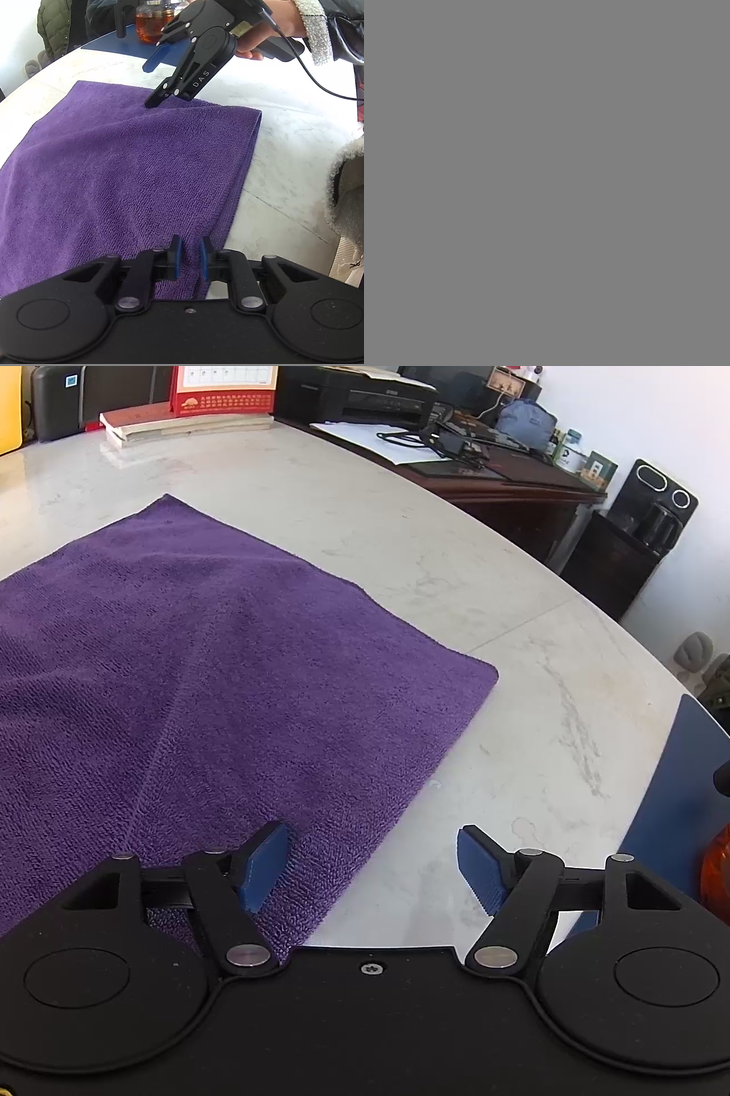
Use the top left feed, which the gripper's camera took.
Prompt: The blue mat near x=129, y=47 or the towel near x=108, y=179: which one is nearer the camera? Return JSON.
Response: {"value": "towel"}

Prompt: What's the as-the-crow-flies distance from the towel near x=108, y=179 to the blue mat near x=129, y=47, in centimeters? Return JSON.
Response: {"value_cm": 37.5}

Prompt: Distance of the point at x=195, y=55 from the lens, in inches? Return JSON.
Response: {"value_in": 7.2}

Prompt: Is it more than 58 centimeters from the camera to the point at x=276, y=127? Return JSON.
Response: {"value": false}

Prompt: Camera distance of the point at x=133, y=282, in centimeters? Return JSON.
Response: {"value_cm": 7.1}

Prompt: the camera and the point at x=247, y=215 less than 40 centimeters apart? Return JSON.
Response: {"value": true}

